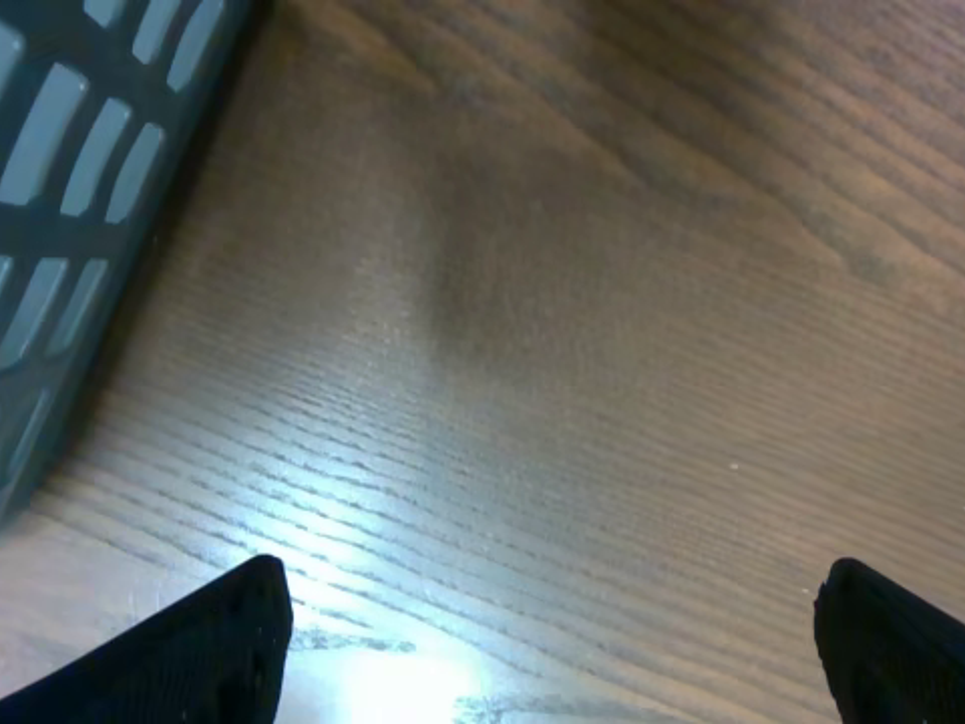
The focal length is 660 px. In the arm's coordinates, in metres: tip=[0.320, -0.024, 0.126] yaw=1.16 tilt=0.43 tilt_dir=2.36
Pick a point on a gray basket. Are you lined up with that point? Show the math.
Gray basket: at (55, 87)
Going straight down, the gripper lands at: (480, 437)
Gap right in the image ≈ -0.081 m
Gap up in the image ≈ 0.079 m
Image right, in the arm's axes = (cos(yaw), sin(yaw)) = (cos(1.16), sin(1.16)) = (0.399, 0.917)
Image up, in the arm's axes = (-sin(yaw), cos(yaw)) = (-0.917, 0.399)
Move = gap right × image right + gap up × image up = -0.081 × (0.399, 0.917) + 0.079 × (-0.917, 0.399) = (-0.105, -0.043) m
New position = tip + move = (0.320, -0.024) + (-0.105, -0.043) = (0.215, -0.067) m
Length of the move = √((-0.105)² + (-0.043)²) = 0.113 m
Lined up (within 0.02 m)? 0.113 ≥ 0.02, so no
